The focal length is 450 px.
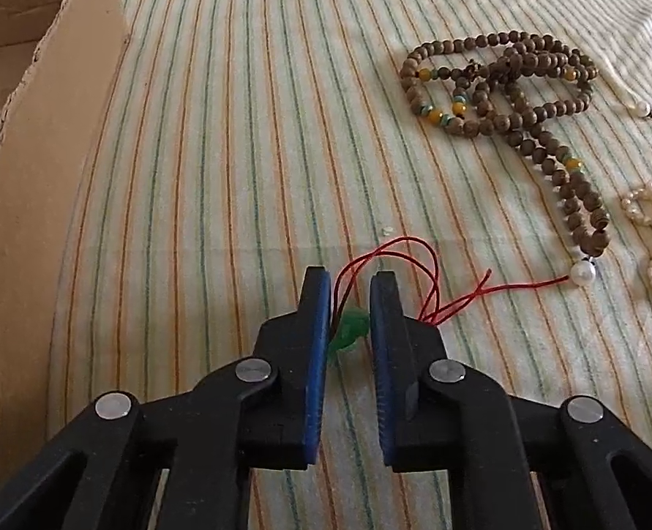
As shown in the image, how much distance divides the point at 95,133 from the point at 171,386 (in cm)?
10.6

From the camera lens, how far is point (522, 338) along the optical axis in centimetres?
12.9

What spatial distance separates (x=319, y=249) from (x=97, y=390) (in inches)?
3.28

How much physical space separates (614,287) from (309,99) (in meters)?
0.14

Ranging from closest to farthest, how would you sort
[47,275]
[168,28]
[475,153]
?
[47,275], [475,153], [168,28]

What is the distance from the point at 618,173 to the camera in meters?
0.16

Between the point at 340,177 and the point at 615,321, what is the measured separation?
110mm

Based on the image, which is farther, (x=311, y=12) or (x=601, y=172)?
(x=311, y=12)

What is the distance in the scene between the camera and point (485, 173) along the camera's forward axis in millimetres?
158

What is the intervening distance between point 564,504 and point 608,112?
187 mm

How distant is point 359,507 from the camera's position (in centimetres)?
10.9

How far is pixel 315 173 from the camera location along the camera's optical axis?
157mm

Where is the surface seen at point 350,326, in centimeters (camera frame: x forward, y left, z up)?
(13.0, -0.7, -1.8)

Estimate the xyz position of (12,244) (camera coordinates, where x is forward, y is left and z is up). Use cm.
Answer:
(9.6, 8.1, 0.1)

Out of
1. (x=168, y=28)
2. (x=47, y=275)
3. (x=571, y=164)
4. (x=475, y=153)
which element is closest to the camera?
(x=47, y=275)

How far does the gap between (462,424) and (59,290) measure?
12.9cm

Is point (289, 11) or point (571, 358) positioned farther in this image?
point (289, 11)

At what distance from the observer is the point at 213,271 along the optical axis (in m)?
0.14

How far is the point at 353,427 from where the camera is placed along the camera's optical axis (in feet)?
0.39

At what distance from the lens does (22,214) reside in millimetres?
102

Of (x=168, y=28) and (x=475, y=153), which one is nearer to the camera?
(x=475, y=153)

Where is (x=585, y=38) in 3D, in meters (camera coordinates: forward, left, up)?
(0.204, -0.150, 0.123)

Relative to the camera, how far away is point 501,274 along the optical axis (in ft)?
0.46
